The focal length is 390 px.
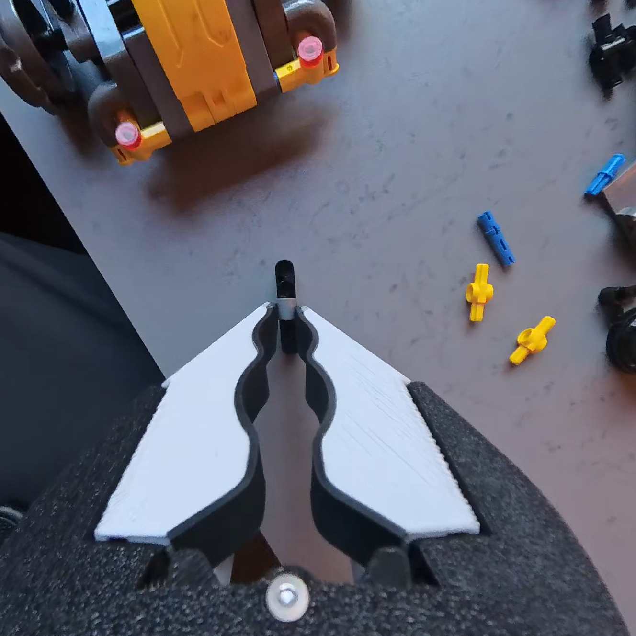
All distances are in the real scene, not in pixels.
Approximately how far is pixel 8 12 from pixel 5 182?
27.0 cm

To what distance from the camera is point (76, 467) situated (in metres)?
0.069

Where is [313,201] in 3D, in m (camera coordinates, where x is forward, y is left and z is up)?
(0.164, 0.003, 0.047)

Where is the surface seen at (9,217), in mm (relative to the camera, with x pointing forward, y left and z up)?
(321, 265, 85)

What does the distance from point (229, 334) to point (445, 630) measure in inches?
3.50

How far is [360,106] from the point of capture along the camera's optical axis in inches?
6.39

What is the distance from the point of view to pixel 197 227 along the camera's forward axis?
6.41 inches

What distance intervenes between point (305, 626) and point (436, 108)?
0.573 ft

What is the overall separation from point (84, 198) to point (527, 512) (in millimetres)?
183

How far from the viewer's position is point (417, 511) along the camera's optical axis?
0.216ft

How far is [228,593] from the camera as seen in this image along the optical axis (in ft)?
0.157

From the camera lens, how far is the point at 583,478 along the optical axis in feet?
0.587

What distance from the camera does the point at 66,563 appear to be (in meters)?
0.053

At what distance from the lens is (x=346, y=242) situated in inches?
6.54

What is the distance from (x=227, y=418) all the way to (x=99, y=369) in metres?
0.172

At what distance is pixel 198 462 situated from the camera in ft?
0.236

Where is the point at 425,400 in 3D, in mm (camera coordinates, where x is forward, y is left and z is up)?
(93, -25, -20)

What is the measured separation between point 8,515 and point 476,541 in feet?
0.907
